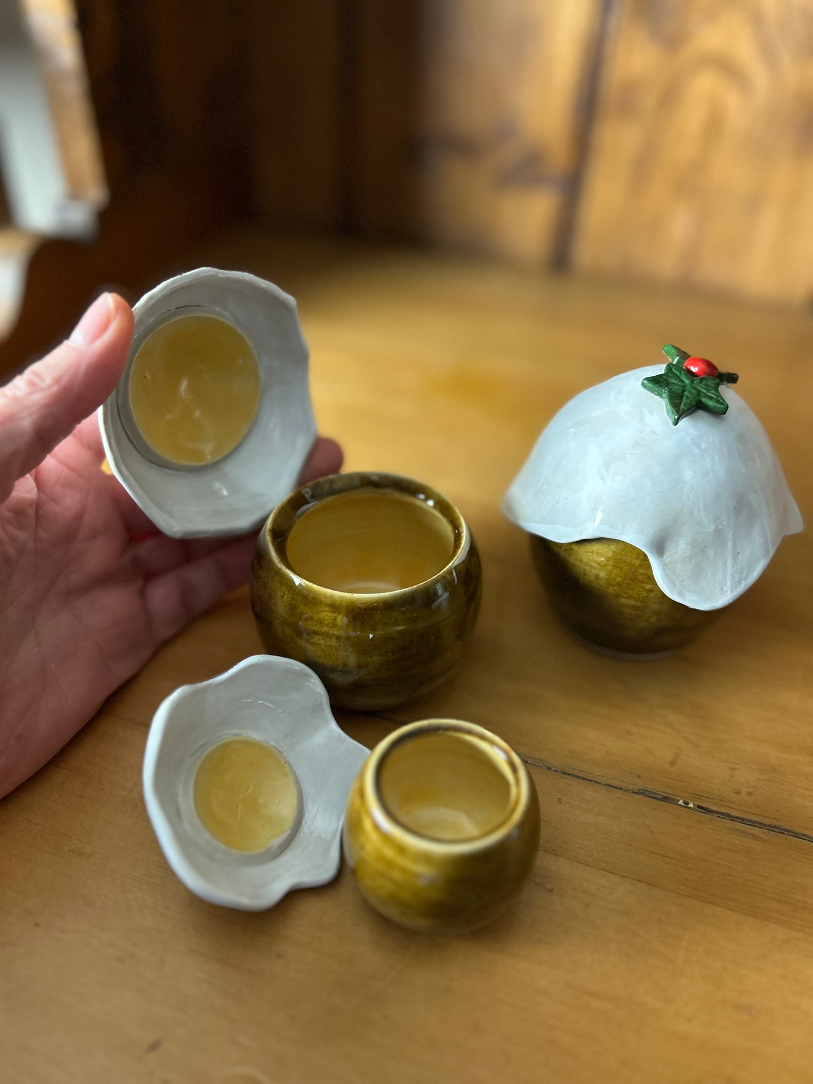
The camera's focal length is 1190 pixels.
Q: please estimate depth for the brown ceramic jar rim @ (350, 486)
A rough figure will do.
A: 0.41 m.
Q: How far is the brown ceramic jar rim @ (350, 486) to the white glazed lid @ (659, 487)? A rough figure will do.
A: 0.11 m.
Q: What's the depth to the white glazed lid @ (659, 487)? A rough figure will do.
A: 0.37 m.
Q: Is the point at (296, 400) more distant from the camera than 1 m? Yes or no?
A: No.
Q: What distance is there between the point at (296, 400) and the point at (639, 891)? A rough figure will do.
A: 0.21 m.
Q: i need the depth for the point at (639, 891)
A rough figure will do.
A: 0.36 m.
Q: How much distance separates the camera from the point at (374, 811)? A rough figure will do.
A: 0.33 m.
